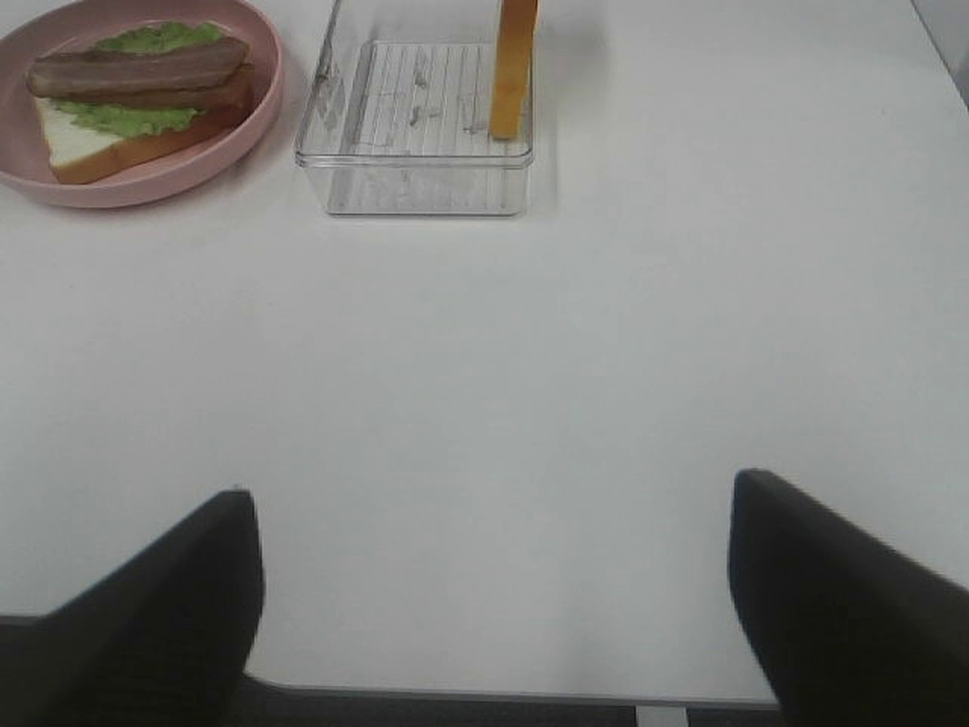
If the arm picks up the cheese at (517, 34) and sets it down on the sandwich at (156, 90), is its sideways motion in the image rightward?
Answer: no
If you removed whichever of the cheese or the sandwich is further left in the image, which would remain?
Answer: the cheese
